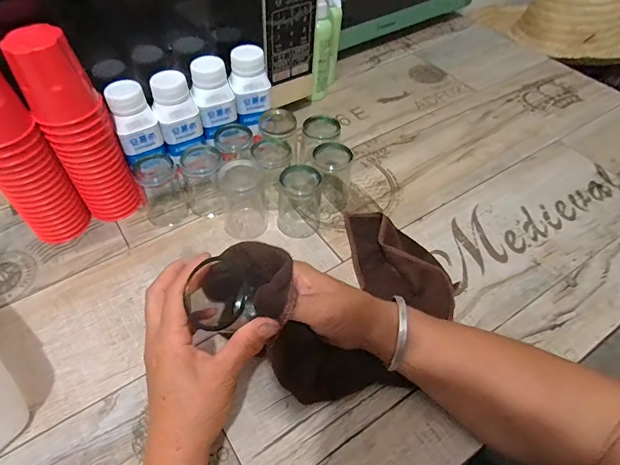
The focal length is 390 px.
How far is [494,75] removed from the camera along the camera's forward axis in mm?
719

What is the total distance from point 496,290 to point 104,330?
1.373ft

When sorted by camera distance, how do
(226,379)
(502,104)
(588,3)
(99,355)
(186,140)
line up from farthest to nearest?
(588,3) → (502,104) → (186,140) → (99,355) → (226,379)

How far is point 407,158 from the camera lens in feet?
1.862

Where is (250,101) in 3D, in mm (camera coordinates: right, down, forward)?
(-74, -162, 486)

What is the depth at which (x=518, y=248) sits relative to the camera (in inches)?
18.96

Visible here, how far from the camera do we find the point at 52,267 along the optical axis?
0.419 meters

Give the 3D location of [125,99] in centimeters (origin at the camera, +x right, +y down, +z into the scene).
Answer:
(-19.8, -14.2, 40.8)

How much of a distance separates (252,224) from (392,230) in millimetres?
168

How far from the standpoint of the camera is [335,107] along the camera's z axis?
627mm

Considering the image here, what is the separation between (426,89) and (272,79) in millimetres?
281

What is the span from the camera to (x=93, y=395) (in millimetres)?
340

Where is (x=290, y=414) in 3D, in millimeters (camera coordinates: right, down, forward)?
(-18, 164, 342)

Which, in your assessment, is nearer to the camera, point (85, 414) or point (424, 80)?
point (85, 414)

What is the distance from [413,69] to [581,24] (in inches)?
16.10

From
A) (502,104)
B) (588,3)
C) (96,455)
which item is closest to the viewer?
(96,455)

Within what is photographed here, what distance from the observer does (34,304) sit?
0.389m

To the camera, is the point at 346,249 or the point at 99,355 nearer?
the point at 99,355

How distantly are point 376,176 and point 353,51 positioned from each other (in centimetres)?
34.8

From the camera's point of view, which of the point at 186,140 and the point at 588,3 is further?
the point at 588,3

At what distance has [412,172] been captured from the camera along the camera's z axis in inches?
21.62

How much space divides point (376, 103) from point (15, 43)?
482 mm

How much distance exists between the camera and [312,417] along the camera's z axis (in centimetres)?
34.4
